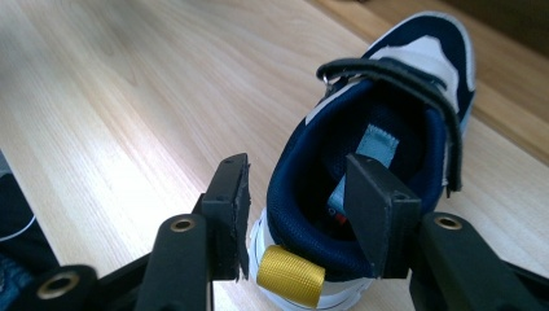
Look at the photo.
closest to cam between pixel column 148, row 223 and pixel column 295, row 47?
pixel column 148, row 223
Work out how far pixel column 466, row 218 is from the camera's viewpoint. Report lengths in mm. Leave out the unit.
190
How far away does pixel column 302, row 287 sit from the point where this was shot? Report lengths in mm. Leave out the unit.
82
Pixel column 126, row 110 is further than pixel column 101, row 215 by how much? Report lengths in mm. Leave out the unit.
34
